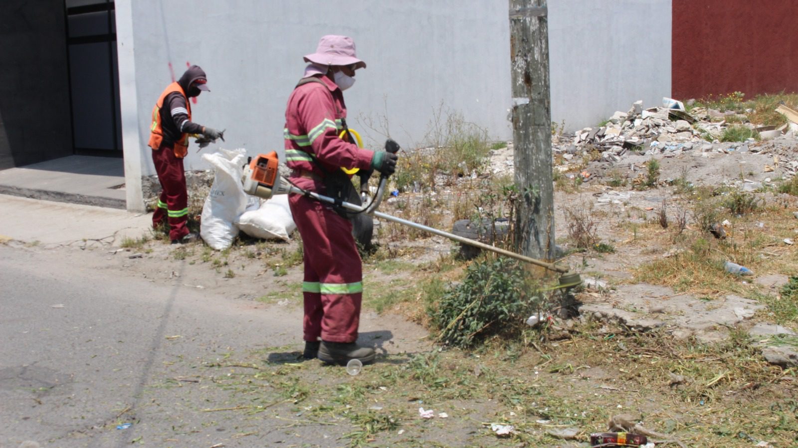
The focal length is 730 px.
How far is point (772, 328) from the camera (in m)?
4.137
